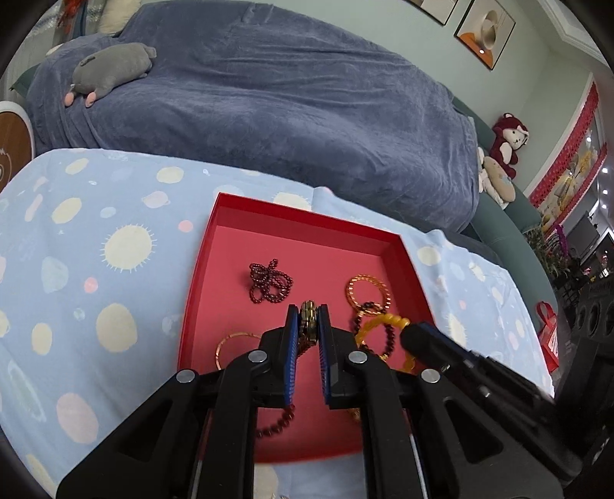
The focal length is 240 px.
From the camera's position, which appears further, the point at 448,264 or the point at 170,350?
the point at 448,264

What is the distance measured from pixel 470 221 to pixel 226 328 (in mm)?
1312

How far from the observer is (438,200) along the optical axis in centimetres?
95.0

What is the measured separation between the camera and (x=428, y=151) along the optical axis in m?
1.036

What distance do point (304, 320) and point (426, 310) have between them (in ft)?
0.595

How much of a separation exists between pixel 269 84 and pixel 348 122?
0.394 meters

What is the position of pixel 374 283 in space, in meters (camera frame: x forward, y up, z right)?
(0.291, -0.043, 0.086)

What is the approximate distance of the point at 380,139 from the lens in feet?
3.072

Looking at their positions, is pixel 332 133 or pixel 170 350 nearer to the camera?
pixel 170 350

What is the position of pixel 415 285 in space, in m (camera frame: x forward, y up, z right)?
(0.260, -0.043, 0.129)

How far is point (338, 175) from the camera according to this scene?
0.804 metres

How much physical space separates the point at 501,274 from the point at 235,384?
71.0 cm

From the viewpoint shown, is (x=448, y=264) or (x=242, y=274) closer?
(x=242, y=274)

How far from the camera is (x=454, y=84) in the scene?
1200 millimetres

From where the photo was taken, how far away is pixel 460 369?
89mm

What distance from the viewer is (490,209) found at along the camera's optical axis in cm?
108.0

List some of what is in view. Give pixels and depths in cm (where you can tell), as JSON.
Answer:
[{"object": "red tray", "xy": [292, 219], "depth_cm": 26.8}, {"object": "cloth", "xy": [96, 250]}, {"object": "gold link bracelet", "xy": [308, 326]}, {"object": "grey plush toy", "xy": [111, 69]}, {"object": "thin gold bangle", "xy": [230, 346]}, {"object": "blue blanket", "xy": [288, 96], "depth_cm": 86.0}]

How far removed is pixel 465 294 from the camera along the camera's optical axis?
0.362m
